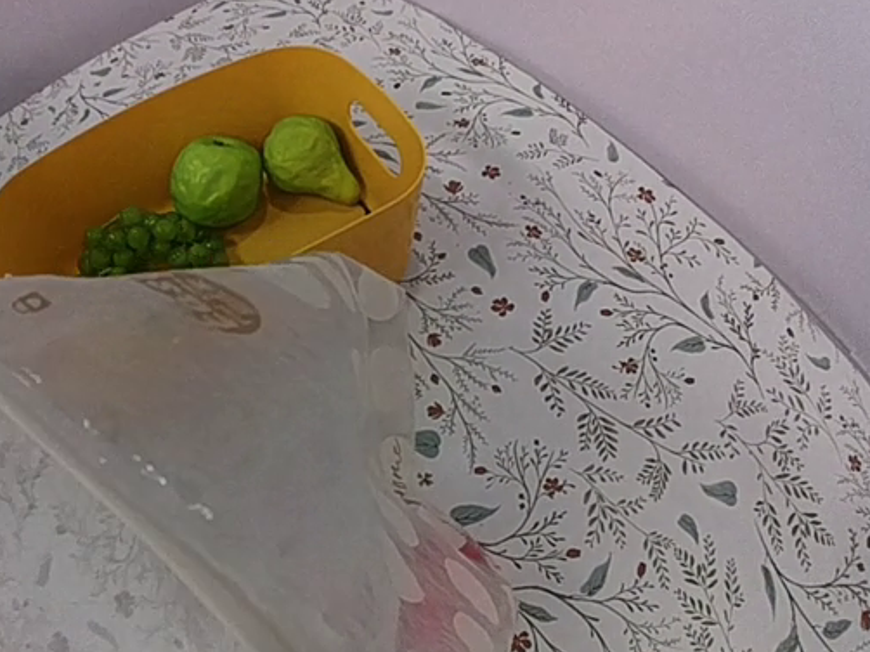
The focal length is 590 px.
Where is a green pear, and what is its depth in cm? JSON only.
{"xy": [304, 158], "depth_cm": 44.1}
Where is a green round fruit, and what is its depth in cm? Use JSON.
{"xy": [219, 170], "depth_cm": 42.3}
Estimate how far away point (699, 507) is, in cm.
36.2
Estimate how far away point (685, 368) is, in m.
0.404
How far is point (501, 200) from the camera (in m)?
0.480
